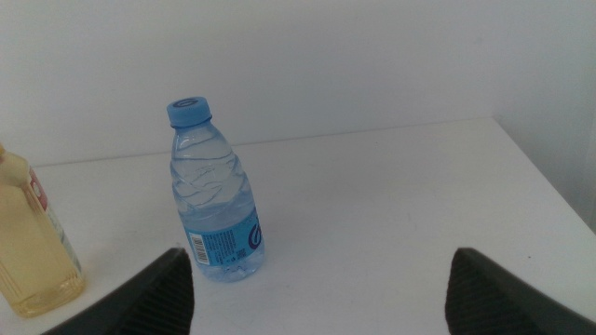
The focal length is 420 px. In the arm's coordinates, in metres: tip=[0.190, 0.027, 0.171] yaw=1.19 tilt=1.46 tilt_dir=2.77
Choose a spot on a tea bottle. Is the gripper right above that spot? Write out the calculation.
Tea bottle: at (27, 251)
Where the gripper would land: below the picture
Gap right in the picture ≈ -0.252 m
Gap up in the picture ≈ 0.196 m
Picture right, in the arm's axes = (cos(yaw), sin(yaw)) = (cos(1.19), sin(1.19)) = (0.372, 0.928)
Picture up, in the arm's axes = (-sin(yaw), cos(yaw)) = (-0.928, 0.372)
Move = gap right × picture right + gap up × picture up = -0.252 × (0.372, 0.928) + 0.196 × (-0.928, 0.372) = (-0.276, -0.161) m
New position = tip + move = (0.190, 0.027) + (-0.276, -0.161) = (-0.086, -0.134) m
Distance to move = √((-0.276)² + (-0.161)²) = 0.320 m
Lined up (within 0.02 m)? 0.320 ≥ 0.02, so no
